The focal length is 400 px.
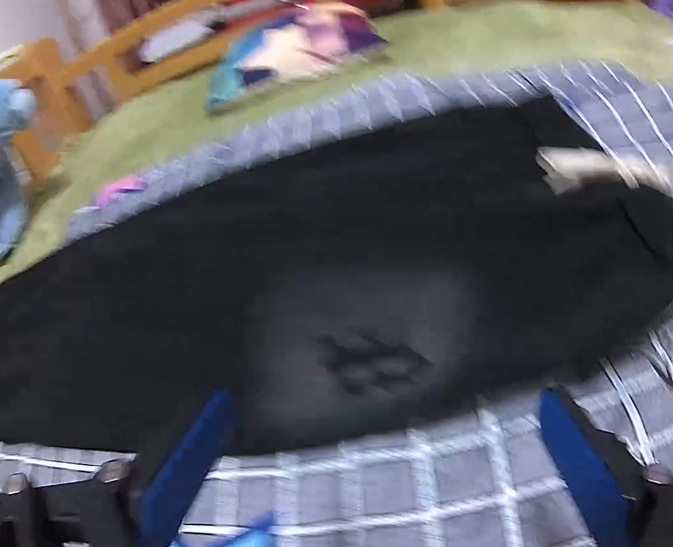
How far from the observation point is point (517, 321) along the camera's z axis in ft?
0.736

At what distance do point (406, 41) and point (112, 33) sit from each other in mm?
2236

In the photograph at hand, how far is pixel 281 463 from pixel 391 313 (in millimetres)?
120

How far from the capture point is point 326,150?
1.420 feet

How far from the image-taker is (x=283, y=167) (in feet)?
1.417

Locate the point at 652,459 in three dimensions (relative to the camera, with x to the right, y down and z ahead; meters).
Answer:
(0.170, 0.103, 0.149)

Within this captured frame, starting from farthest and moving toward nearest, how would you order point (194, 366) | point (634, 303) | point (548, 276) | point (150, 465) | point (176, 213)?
1. point (176, 213)
2. point (194, 366)
3. point (548, 276)
4. point (634, 303)
5. point (150, 465)

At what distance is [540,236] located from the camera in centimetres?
25.5

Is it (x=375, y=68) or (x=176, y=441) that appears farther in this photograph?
(x=375, y=68)

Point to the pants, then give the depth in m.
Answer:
[314, 260], 0.300 m

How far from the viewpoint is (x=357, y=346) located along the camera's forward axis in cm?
25.0

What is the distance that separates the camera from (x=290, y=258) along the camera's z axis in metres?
0.309

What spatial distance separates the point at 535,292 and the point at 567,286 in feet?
0.072

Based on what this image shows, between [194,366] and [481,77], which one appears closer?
[194,366]

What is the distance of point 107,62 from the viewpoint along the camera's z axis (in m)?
0.900

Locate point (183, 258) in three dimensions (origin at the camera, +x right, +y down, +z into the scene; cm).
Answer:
(-15.5, -1.5, 38.1)

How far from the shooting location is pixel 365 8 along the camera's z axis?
4.782 feet

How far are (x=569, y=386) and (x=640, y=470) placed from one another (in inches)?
6.49
